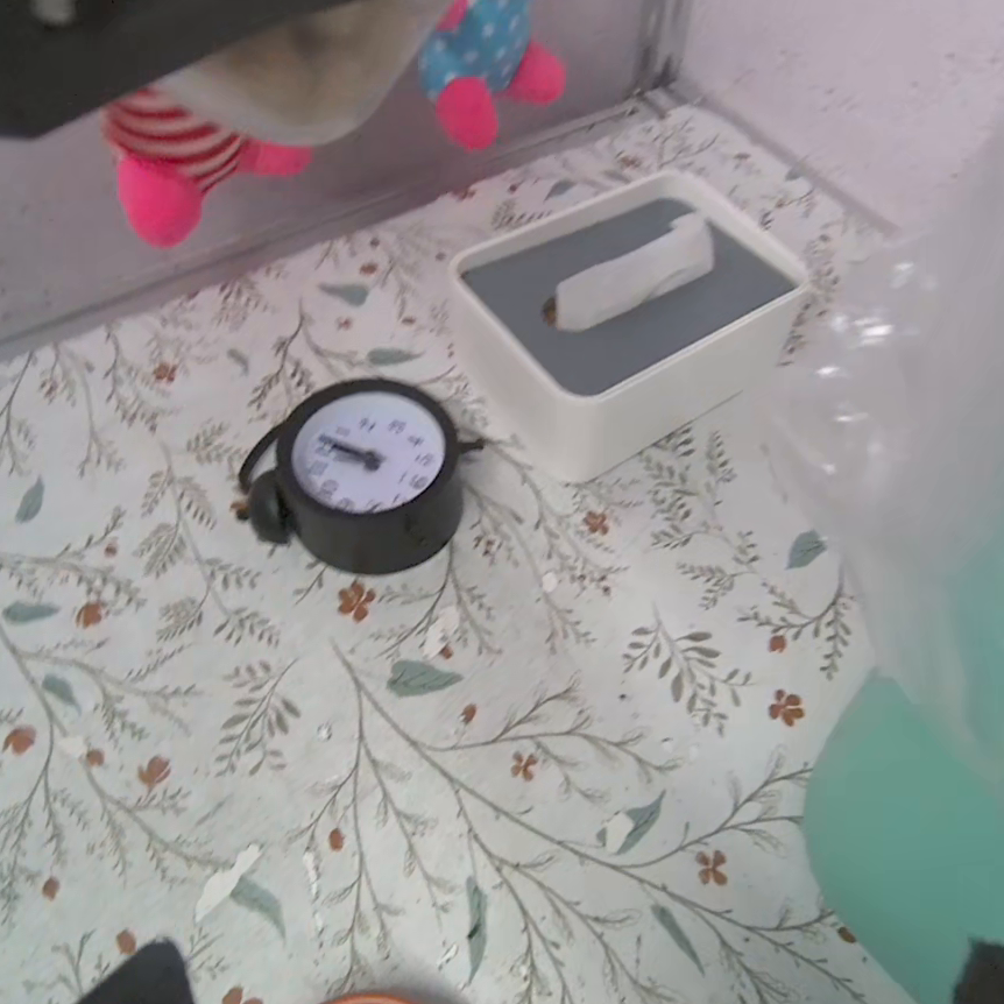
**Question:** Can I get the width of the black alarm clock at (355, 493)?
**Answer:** 9.9 centimeters

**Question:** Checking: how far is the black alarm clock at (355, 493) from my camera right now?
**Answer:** 36.0 centimeters

